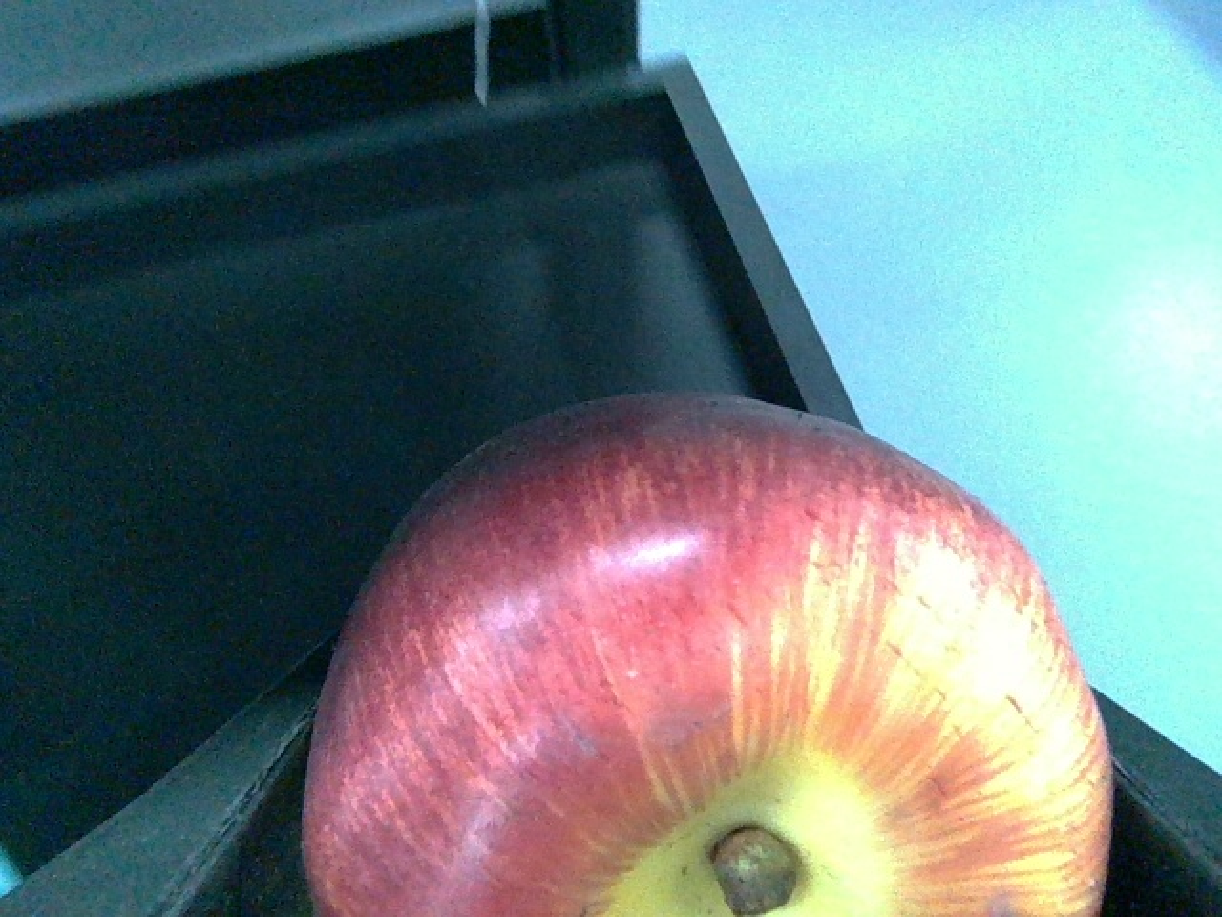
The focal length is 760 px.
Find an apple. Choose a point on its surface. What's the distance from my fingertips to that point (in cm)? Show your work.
Where the fingertips would meet: at (671, 638), depth ~ 10.0 cm
Apple: at (690, 658), depth ~ 5.5 cm
Forward = object depth - fingertip depth = 5.5 - 10.0 = -4.5 cm
Right of the fingertips ~ -0.2 cm
Down from the fingertips ~ -0.9 cm
Total distance = sqrt(forward**2 + right**2 + down**2) = sqrt((-4.5)**2 + (-0.2)**2 + (-0.9)**2) = 4.6 cm
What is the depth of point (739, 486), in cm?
6.1
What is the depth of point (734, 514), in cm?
5.9
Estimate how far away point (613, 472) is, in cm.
6.3
